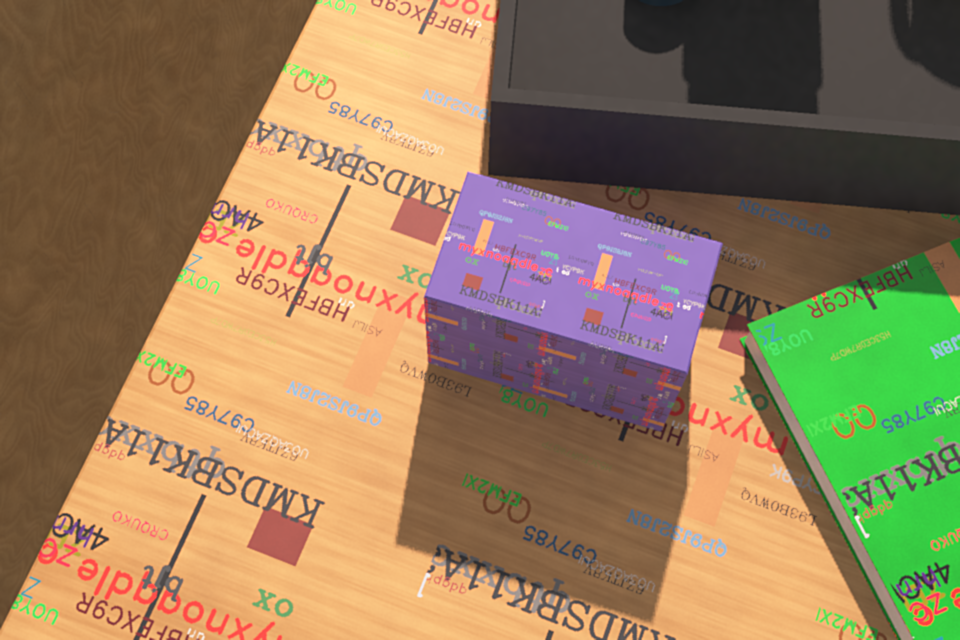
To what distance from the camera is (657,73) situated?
741 millimetres

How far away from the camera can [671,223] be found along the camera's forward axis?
2.340ft

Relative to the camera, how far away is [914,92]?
73.8 centimetres

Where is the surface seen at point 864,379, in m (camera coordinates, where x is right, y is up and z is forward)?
(0.179, -0.028, 0.663)

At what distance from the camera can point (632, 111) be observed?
2.134ft

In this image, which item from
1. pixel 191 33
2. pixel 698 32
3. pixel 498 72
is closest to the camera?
pixel 498 72

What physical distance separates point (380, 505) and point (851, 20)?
1.170 feet

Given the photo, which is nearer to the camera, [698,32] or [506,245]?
[506,245]

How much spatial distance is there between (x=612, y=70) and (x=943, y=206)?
0.180 meters

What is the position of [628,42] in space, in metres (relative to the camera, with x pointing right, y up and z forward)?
(0.078, 0.145, 0.747)

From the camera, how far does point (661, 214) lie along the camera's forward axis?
0.715 metres

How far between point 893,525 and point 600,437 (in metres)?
0.138

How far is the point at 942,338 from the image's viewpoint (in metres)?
0.671

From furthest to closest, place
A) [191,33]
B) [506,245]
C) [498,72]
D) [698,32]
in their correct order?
[191,33]
[698,32]
[498,72]
[506,245]

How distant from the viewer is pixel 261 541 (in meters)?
0.653

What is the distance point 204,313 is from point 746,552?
0.281m

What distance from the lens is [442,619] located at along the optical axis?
2.104ft

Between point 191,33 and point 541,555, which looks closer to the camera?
point 541,555

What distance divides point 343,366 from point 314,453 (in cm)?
4.5

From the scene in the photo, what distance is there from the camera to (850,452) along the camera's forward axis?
2.135ft

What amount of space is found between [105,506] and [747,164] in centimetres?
34.3

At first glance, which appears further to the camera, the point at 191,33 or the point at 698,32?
the point at 191,33

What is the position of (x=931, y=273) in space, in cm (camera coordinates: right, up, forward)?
(21.6, 2.2, 68.3)
